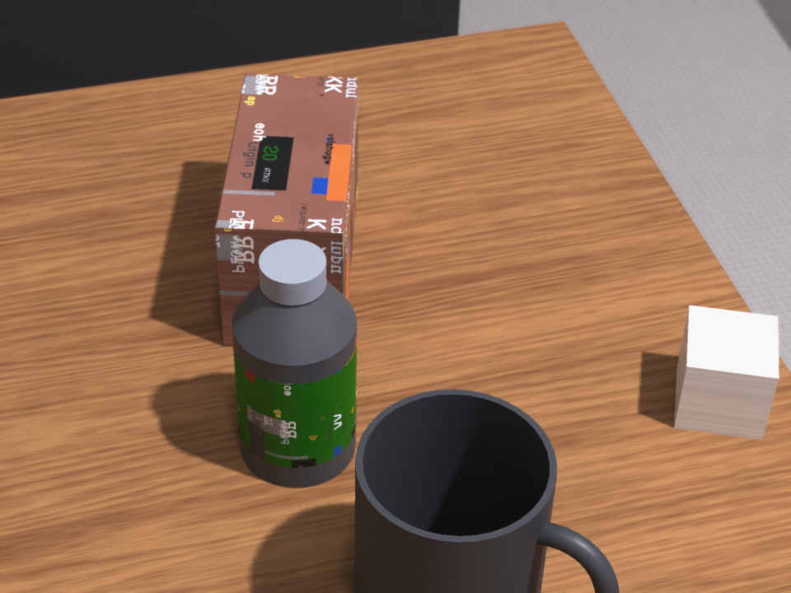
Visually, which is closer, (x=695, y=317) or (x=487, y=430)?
(x=487, y=430)

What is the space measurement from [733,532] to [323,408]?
20.4 cm

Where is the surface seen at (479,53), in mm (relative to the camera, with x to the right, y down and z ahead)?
(56, -160, 1041)

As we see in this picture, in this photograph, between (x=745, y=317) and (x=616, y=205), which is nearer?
(x=745, y=317)

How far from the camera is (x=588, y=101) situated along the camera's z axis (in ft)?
3.29

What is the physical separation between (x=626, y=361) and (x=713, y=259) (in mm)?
101

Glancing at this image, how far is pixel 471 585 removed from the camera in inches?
25.00

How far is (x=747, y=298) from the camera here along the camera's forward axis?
1.89m

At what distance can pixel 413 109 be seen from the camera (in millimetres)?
993

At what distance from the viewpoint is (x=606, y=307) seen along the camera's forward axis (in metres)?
0.86

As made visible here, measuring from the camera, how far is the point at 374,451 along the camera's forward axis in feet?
2.19

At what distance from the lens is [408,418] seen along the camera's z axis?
26.62 inches

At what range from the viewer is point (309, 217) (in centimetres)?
78.4

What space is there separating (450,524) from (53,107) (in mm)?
415

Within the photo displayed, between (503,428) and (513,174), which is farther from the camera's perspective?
(513,174)

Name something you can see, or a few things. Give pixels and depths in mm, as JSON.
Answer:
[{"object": "bottle", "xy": [295, 370], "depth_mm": 709}]

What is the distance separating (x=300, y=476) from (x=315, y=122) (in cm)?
19.8

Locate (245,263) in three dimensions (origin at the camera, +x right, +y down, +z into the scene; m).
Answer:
(-0.076, -0.017, 0.794)
